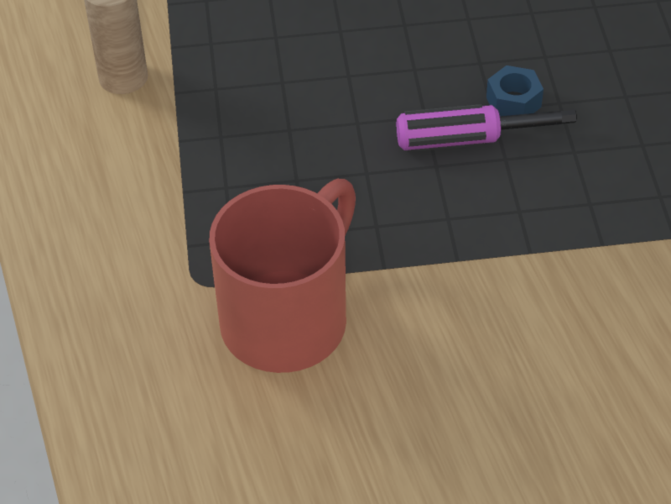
Depth reading at the nut at (517, 84)?
A: 104.7 inches
B: 40.6 inches
C: 65.2 inches
D: 25.3 inches
B: 40.6 inches
The spot at (289, 483) is how far from the camera?
A: 33.3 inches
B: 8.2 inches
C: 16.6 inches
A: 33.3 inches
What depth would a depth sensor at the camera report for the screwdriver at (466, 126)?
A: 38.9 inches
B: 19.1 inches
A: 38.9 inches
